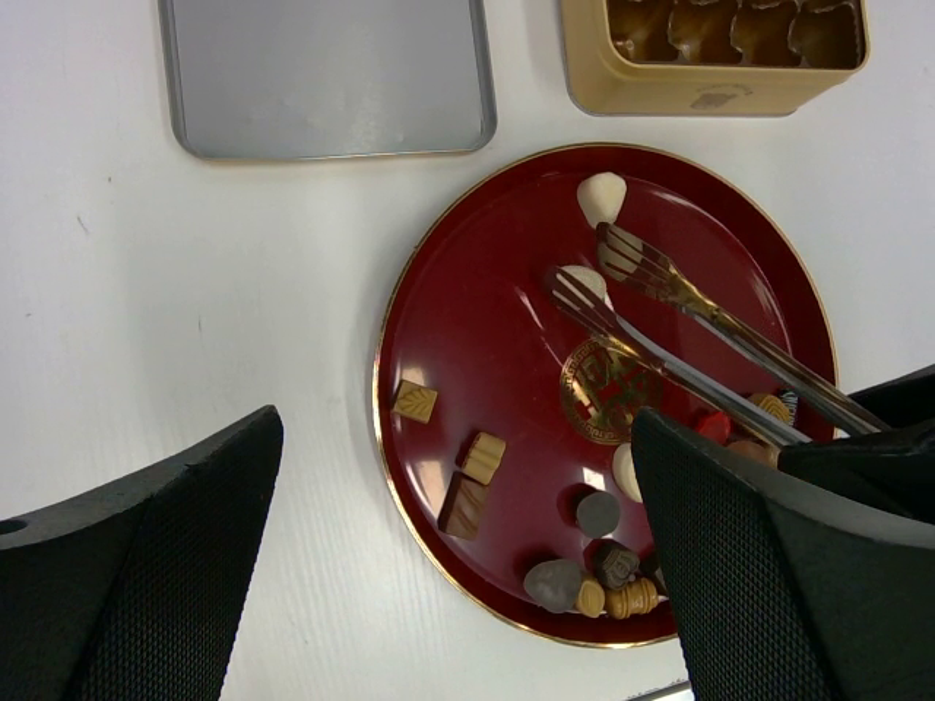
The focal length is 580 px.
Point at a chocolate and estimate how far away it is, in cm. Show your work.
Pixel: (615, 561)
Endpoints: (602, 584), (624, 546)
Apparent size = sqrt((624 - 602)**2 + (584 - 546)**2) = 44 px
Actual size ~ 2.6 cm
Distance = focal length * actual size / apparent size = 580 * 2.6 / 44 = 34.3 cm
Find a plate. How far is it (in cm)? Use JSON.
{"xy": [475, 332], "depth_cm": 34.7}
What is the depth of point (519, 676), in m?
0.344
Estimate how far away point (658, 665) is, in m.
0.363
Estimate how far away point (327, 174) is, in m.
0.337
